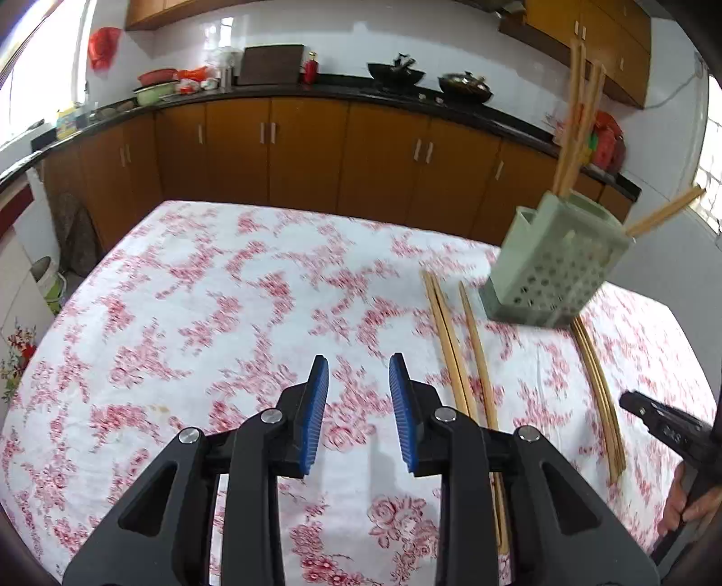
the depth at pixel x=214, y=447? 0.065 m.
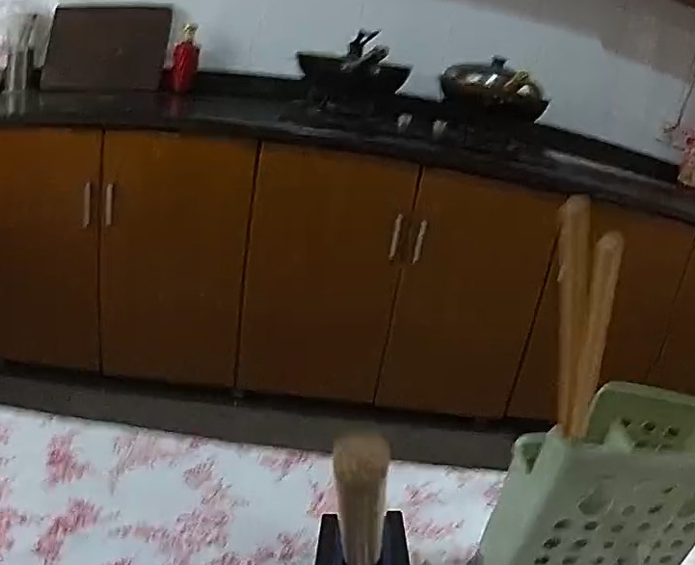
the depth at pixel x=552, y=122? 1.901 m.
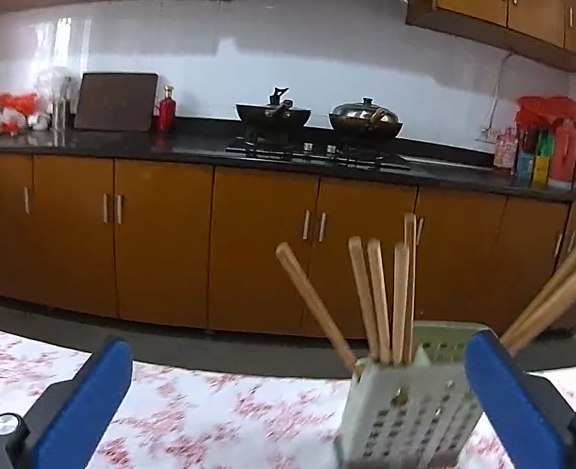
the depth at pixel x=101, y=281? 1.511 m.
